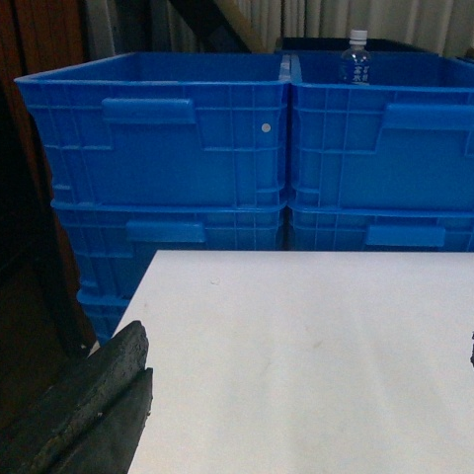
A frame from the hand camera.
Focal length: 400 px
How far forward along the approach axis does the dark-blue crate at [318, 227] sit relative to the gripper's fingertips? Tell me briefly. 407 millimeters ahead.
Is the dark-blue crate at [318, 227] further left than the gripper is? Return a boolean. false
